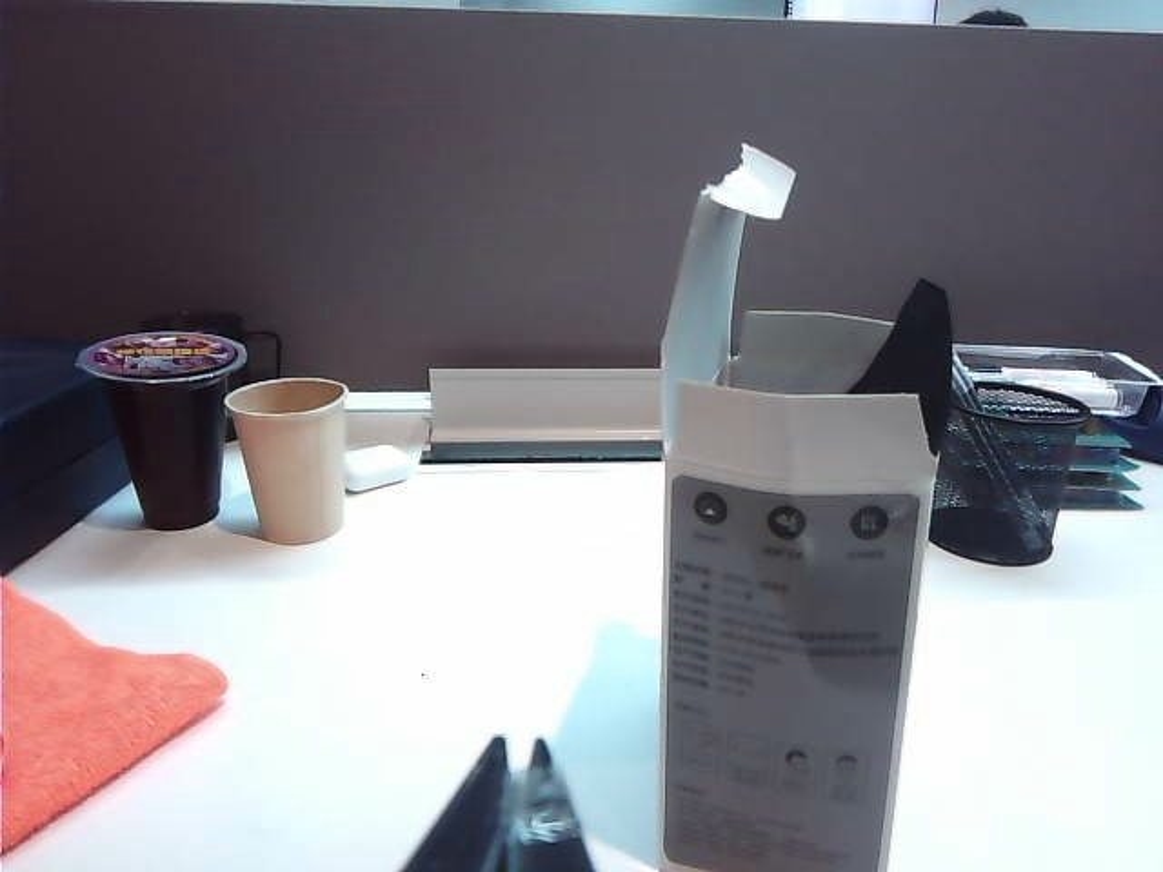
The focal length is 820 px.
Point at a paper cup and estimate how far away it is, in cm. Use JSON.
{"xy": [288, 460], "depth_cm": 51.4}
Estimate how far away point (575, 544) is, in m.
0.547
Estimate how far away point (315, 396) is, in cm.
56.1
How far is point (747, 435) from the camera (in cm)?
23.5
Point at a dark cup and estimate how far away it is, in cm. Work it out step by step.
Location: (166, 427)
Edges: (161, 331), (161, 529)
Apparent span = 529 - 331 = 198 px
Actual span ≈ 13.3 cm
Depth = focal length × actual span / apparent span = 820 × 13.3 / 198 = 55.1 cm
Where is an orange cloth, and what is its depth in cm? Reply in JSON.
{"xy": [82, 718], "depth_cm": 36.0}
